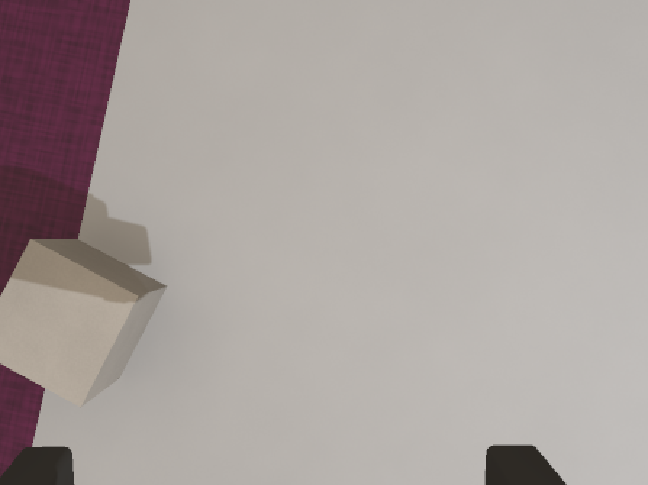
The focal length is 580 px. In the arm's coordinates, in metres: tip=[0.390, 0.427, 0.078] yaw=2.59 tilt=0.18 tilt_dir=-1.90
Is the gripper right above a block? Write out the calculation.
Block: pixel (70, 317)
Where the gripper would land: (290, 360)
Error right in the picture ~ -0.070 m
Error up in the picture ~ 0.023 m
Picture right, in the arm's axes = (cos(yaw), sin(yaw)) = (cos(2.59), sin(2.59)) = (-0.852, 0.524)
Picture up, in the arm's axes = (-sin(yaw), cos(yaw)) = (-0.524, -0.852)
Move = error right * picture right + error up * picture up = -0.070 * (-0.852, 0.524) + 0.023 * (-0.524, -0.852) = (0.048, -0.056) m
New position = tip + move = (0.390, 0.427) + (0.048, -0.056) = (0.438, 0.371) m
Length of the move = sqrt(0.048**2 + (-0.056)**2) = 0.074 m
Lined up (within 0.02 m)? 0.074 >= 0.02, so no
